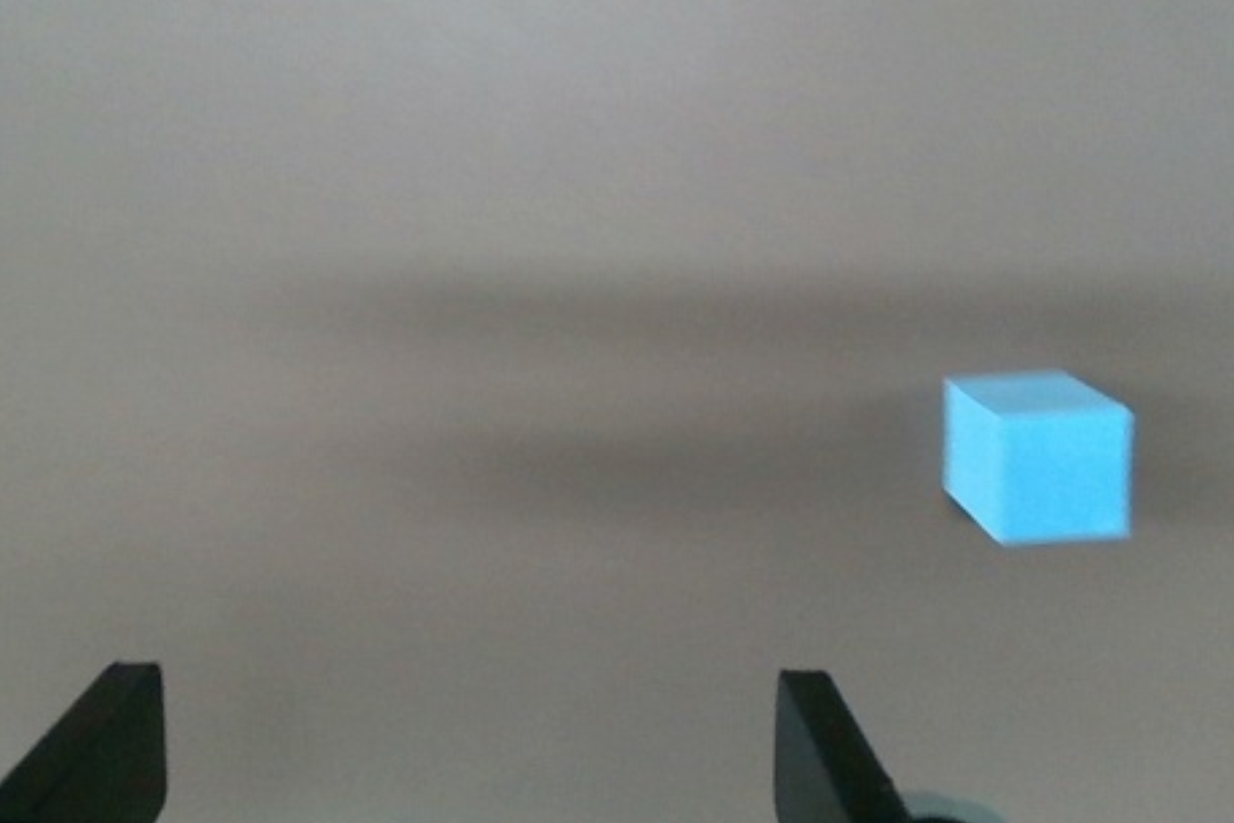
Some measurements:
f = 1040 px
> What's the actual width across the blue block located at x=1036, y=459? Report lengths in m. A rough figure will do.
0.08 m
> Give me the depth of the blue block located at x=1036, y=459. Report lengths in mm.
454 mm
